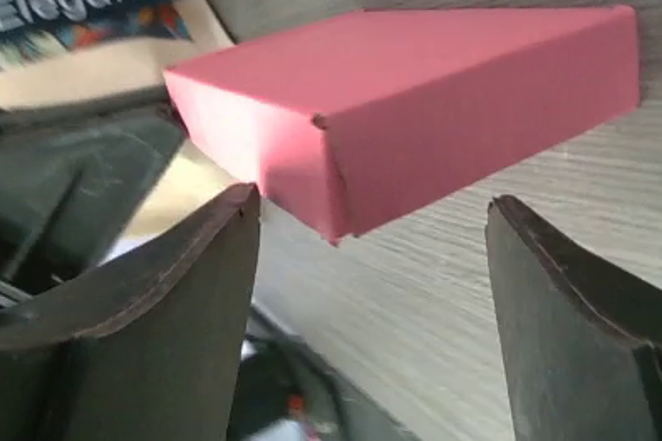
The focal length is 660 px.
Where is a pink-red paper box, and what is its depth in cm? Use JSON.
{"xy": [359, 116], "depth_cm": 11.3}
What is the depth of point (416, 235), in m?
0.278
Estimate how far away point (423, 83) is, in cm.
11.9
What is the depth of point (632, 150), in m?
0.162
